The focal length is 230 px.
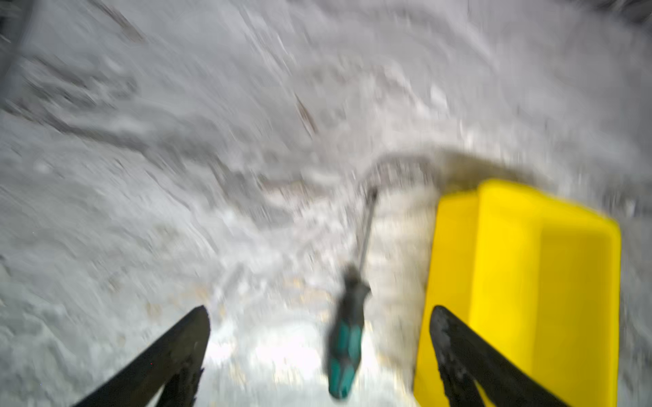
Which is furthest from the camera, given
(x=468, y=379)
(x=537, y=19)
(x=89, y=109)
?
(x=537, y=19)

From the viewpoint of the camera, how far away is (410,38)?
0.314 meters

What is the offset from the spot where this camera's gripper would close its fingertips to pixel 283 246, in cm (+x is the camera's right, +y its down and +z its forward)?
(-4.2, 0.1, 15.8)

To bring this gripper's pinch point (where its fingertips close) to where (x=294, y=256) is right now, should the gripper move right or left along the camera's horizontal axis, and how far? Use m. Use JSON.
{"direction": "left", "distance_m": 0.031}

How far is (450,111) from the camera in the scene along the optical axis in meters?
0.313

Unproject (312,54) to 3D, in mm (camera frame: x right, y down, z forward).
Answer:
(-12, -166, 285)

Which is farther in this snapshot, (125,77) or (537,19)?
(537,19)

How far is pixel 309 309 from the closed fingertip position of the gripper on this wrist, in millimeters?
170

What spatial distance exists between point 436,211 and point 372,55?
8.19 inches

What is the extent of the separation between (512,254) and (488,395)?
0.316 m

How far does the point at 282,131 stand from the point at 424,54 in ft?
0.737

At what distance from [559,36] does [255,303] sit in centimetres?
58.4

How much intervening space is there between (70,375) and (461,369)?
0.319 meters

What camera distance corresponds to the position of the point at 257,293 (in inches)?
9.53

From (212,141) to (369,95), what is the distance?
19.8 centimetres

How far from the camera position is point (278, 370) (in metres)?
0.238

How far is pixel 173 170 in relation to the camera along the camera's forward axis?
0.241m

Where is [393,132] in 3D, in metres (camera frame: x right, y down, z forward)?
(0.091, -0.077, 0.294)

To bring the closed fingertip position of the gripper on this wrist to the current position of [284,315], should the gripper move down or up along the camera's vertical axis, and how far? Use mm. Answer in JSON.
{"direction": "down", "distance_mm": 69}

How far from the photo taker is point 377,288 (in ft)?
0.876

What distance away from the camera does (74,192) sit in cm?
22.2

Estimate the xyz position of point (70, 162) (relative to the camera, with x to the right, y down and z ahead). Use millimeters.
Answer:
(-249, -31, 224)

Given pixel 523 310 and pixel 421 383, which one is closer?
pixel 421 383

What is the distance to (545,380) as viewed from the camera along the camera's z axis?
10.81 inches

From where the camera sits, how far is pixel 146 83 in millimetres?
245

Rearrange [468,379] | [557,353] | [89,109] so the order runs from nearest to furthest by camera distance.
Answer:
[468,379], [89,109], [557,353]

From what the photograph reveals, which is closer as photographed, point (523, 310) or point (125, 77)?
point (125, 77)
